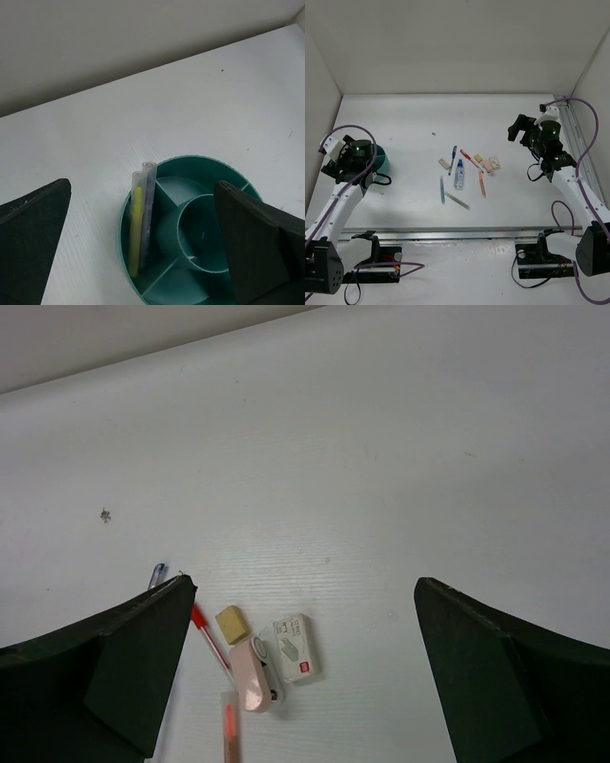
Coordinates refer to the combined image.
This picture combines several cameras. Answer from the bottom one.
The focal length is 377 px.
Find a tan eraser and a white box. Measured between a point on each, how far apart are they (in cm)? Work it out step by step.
Tan eraser: pixel (233, 623), depth ~ 36.5 cm
White box: pixel (296, 646), depth ~ 33.6 cm
Gap across the image ~ 6.3 cm
Depth gap = 36.5 - 33.6 = 2.9 cm
Straight-line distance = sqrt(gap across the image**2 + depth gap**2) = sqrt(6.3**2 + 2.9**2) = 6.9 cm
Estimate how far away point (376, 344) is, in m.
0.435
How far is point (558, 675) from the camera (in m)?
0.064
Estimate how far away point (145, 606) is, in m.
0.109
